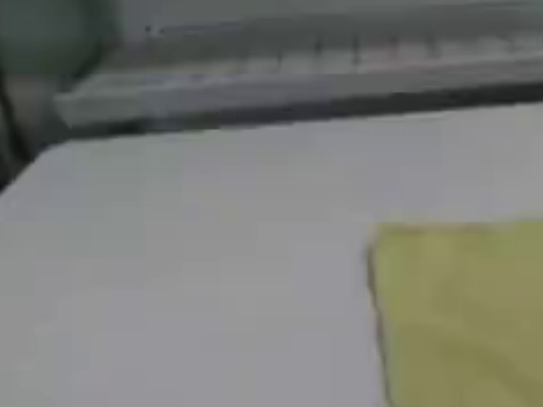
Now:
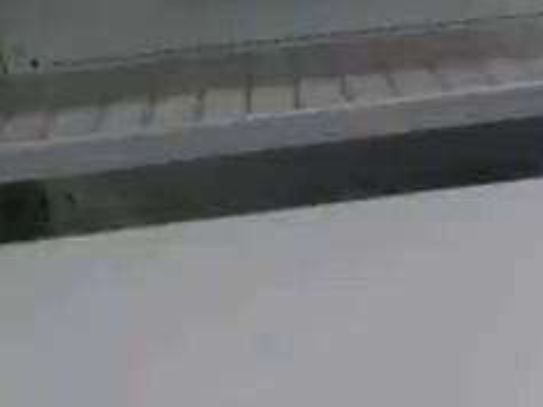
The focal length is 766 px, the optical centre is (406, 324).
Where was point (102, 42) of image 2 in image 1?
[203, 13]
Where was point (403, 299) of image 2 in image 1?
[401, 164]
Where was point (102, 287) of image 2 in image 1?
[220, 156]
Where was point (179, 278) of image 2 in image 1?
[267, 153]
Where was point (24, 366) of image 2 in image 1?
[179, 189]
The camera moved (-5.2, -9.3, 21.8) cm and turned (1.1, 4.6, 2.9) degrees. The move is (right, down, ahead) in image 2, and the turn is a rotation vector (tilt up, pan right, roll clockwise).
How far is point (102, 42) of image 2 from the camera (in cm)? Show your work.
Same point in image 1: (203, 13)
Lens distortion: small
With the camera's turn undone = (203, 13) rotated by (-1.1, -4.6, -2.9) degrees = (122, 35)
Disparity in x = 122 - 102 = 20 px
Pixels from centre = 122 - 406 = -284 px
Depth = (focal length · move right - pixels from centre · move ahead) / disparity = (766 · (-5.2) - (-284) · 21.8) / 20 = (-3983.2 - (-6191.2)) / 20 = 2208 / 20 = 110.4 cm
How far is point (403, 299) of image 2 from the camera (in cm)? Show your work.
Same point in image 1: (401, 164)
Lens distortion: small
With the camera's turn undone = (401, 164) rotated by (-1.1, -4.6, -2.9) degrees = (332, 181)
Disparity in y = 181 - 299 = -118 px
Pixels from centre = 181 - 324 = -143 px
Depth = (focal length · move down - pixels from centre · move ahead) / disparity = (766 · (-9.3) - (-143) · 21.8) / (-118) = (-7123.8 - (-3117.4)) / (-118) = -4006.4 / (-118) = 34.0 cm
